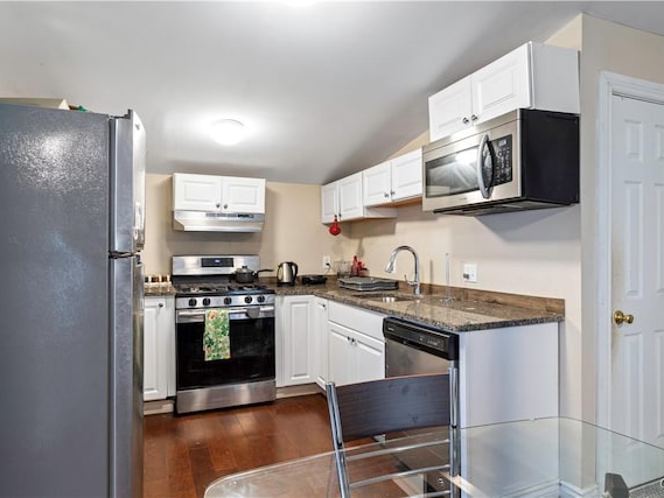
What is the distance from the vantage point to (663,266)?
7.24 feet

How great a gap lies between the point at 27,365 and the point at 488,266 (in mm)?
2274

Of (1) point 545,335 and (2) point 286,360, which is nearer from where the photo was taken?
(1) point 545,335

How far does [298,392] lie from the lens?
3.61 meters

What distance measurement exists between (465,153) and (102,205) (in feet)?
5.37

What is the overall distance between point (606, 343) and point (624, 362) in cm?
20

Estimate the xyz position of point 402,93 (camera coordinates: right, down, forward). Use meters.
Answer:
(0.46, -1.01, 2.79)

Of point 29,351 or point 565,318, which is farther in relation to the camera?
point 565,318

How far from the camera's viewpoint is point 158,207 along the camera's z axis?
3.82m

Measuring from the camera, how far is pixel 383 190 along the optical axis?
128 inches

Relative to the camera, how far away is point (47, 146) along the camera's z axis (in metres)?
1.41

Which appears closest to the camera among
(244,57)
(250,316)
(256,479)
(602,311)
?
(256,479)

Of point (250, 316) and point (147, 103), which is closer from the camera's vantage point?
point (147, 103)

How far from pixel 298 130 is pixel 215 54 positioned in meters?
1.01

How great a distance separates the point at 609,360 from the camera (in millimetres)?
2045

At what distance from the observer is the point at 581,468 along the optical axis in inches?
60.6

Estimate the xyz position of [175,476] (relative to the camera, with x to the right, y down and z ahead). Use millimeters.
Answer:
(-835, 1215, 2285)

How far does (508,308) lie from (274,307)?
1.82 metres

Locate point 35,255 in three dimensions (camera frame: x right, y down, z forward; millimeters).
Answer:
(-972, 23, 1406)

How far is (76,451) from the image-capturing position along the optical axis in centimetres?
145

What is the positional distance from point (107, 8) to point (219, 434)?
251cm

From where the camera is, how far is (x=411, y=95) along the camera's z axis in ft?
9.16

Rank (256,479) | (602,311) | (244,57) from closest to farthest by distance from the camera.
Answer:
(256,479), (602,311), (244,57)
